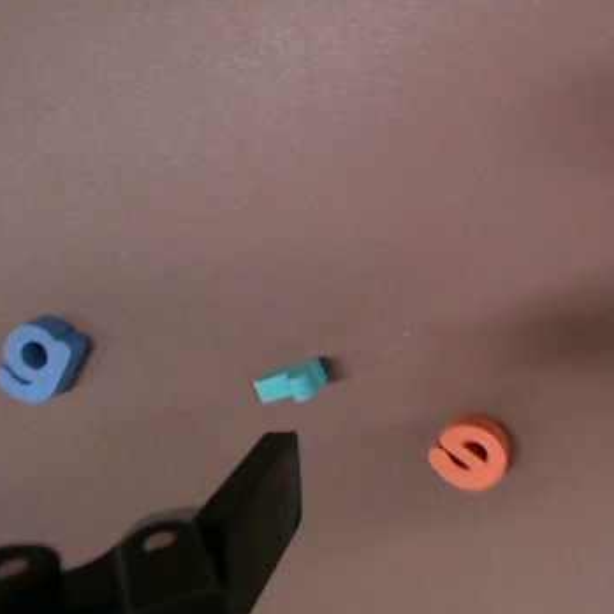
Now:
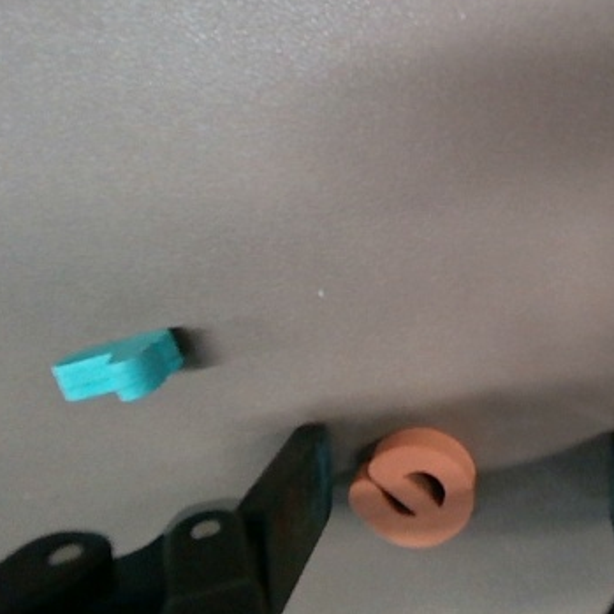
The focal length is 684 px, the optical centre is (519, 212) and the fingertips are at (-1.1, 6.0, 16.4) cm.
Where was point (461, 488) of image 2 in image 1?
[498, 451]
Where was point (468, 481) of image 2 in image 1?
[502, 447]
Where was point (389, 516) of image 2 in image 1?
[453, 469]
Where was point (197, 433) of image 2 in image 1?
[338, 421]
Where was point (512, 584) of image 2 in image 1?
[539, 513]
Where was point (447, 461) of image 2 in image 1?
[488, 434]
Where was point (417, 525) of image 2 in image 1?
[471, 475]
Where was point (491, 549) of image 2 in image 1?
[523, 491]
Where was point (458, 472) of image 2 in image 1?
[495, 441]
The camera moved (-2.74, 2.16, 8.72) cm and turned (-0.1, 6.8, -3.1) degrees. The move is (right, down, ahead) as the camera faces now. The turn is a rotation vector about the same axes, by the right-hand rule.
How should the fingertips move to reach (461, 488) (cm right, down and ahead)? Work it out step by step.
Match in image 1: (498, 451)
Lens distortion: small
Without the rotation = (498, 451) rotated by (0.1, -6.8, 3.1) degrees = (403, 449)
Shift in x = 403 - 461 = -58 px
Pixels from centre = 403 - 519 = -116 px
Depth = (focal length × move right - pixels from centre × move ahead) / shift = (684 × (-2.74) - (-116) × 8.72) / (-58) = (-1874.16 - (-1011.52)) / (-58) = -862.64 / (-58) = 14.9 cm
Right of the camera = (x - centre x) × depth / focal length = (461 - 519) × 14.9 / 684 = -1.3 cm
Down from the camera = (y - centre y) × depth / focal length = (488 - 212) × 14.9 / 684 = 6.0 cm
From the fingertips = (right, down, depth) - fingertips = (-1.3, 6.0, 14.9) - (-1.1, 6.0, 16.4) = (-0.2, 0.0, -1.5) cm
Between the fingers? yes
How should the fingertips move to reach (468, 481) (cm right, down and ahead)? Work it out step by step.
Match in image 1: (502, 447)
Lens distortion: small
Without the rotation = (502, 447) rotated by (0.1, -6.8, 3.1) degrees = (407, 445)
Shift in x = 407 - 468 = -61 px
Pixels from centre = 407 - 519 = -112 px
Depth = (focal length × move right - pixels from centre × move ahead) / shift = (684 × (-2.74) - (-112) × 8.72) / (-61) = (-1874.16 - (-976.64)) / (-61) = -897.52 / (-61) = 14.7 cm
Right of the camera = (x - centre x) × depth / focal length = (468 - 519) × 14.7 / 684 = -1.1 cm
Down from the camera = (y - centre y) × depth / focal length = (481 - 212) × 14.7 / 684 = 5.8 cm
From the fingertips = (right, down, depth) - fingertips = (-1.1, 5.8, 14.7) - (-1.1, 6.0, 16.4) = (0.0, -0.2, -1.7) cm
Between the fingers? yes
